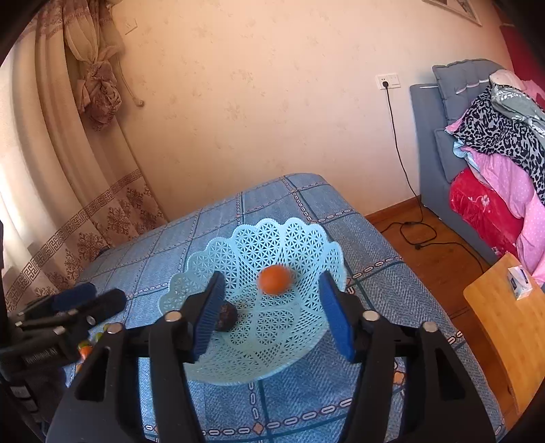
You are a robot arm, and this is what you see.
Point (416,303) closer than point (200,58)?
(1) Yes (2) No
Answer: 1
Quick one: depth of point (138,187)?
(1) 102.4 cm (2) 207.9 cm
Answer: 1
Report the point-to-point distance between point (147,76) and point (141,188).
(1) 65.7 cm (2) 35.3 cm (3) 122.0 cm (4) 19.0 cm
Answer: 1
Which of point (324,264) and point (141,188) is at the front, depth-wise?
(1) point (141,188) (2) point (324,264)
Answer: 2
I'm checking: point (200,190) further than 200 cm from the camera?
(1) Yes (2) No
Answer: 2
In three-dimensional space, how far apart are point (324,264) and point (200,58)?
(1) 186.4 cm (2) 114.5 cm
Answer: 2
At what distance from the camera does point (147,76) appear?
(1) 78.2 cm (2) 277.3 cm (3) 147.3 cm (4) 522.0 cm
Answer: 1
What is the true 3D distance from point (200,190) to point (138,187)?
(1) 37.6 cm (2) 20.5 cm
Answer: 1
